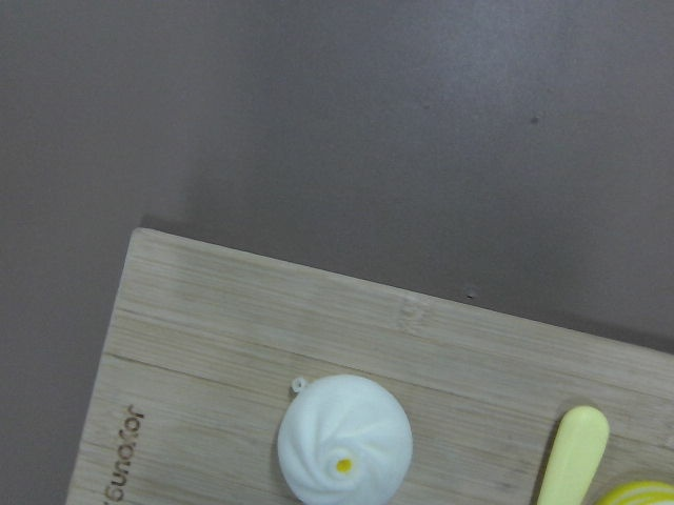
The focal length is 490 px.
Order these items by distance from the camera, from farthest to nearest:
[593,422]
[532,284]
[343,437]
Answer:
[532,284] → [593,422] → [343,437]

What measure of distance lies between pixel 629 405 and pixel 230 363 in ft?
0.618

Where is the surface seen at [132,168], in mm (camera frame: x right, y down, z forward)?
(-109, -43, 257)

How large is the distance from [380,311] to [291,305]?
4.3cm

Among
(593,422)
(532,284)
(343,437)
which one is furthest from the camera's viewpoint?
(532,284)

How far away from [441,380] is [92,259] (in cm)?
19.0

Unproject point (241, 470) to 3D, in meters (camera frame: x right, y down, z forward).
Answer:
(-0.046, 0.106, 0.234)

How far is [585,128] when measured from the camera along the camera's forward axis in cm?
24.7

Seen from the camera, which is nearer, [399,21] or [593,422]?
[593,422]

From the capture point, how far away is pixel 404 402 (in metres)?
0.231

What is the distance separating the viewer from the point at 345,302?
0.766 ft

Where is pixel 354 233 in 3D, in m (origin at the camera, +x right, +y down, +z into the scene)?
(0.008, -0.009, 0.251)

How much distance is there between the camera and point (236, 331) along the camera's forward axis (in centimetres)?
23.5

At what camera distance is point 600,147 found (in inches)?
9.68

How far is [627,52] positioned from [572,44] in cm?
2.8

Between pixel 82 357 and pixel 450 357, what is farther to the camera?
pixel 82 357

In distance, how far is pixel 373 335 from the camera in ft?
0.762

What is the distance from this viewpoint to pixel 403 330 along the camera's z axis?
0.760 ft

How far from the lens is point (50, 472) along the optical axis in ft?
0.839

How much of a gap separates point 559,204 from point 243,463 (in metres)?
0.202

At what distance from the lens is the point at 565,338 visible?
22.8 centimetres

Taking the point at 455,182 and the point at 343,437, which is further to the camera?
the point at 455,182

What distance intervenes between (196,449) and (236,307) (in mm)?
71
